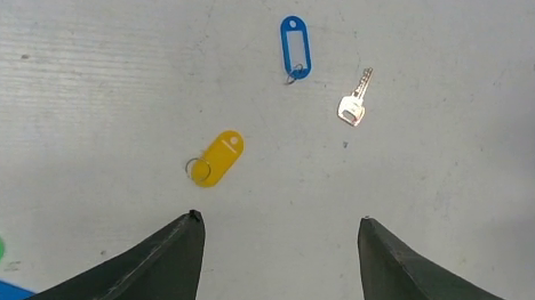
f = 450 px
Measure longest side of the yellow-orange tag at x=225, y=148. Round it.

0.05 m

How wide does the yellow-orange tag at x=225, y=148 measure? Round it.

0.02 m

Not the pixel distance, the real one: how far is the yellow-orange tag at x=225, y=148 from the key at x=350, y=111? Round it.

0.11 m

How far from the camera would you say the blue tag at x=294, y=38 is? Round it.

0.35 m

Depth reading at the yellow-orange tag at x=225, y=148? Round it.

0.34 m

